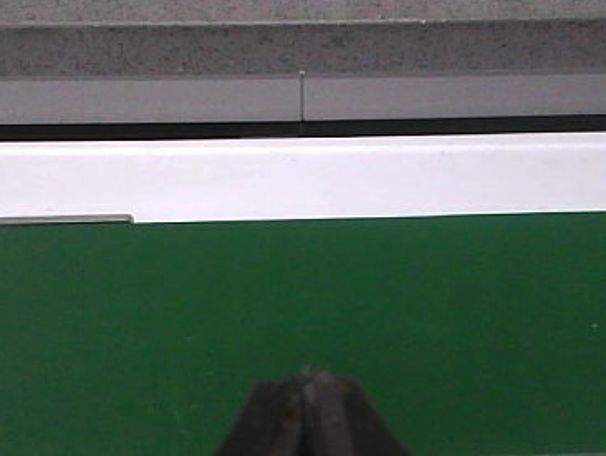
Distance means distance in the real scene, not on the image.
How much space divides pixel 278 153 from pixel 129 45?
12.8 centimetres

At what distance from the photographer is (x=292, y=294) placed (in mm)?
400

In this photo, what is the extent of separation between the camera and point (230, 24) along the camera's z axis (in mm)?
539

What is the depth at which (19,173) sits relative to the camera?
1.889 ft

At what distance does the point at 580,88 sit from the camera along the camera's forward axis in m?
0.59

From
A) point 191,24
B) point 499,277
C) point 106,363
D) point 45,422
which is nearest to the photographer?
point 45,422

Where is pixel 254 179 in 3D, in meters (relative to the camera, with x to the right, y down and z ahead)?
(-0.034, -0.034, 0.571)

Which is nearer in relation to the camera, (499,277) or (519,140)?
(499,277)

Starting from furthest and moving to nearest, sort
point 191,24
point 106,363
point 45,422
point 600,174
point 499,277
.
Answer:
1. point 600,174
2. point 191,24
3. point 499,277
4. point 106,363
5. point 45,422

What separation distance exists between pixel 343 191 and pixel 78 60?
202mm

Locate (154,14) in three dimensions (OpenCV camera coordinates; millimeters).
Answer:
(-99, -143, 547)

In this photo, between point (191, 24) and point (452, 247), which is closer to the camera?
point (452, 247)

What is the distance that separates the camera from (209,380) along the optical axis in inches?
14.23

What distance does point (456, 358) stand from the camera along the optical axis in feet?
1.21

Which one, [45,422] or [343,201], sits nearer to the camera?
[45,422]

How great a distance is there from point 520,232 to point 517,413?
11.6 centimetres

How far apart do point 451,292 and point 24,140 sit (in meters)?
0.36

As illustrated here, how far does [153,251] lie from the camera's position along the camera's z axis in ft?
1.39

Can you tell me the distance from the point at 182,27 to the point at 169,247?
183mm

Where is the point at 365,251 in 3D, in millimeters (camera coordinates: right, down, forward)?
(32, 12, 422)

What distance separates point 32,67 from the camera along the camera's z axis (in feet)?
1.84

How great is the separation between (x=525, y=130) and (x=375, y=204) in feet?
0.48

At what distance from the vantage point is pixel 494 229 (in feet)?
1.42
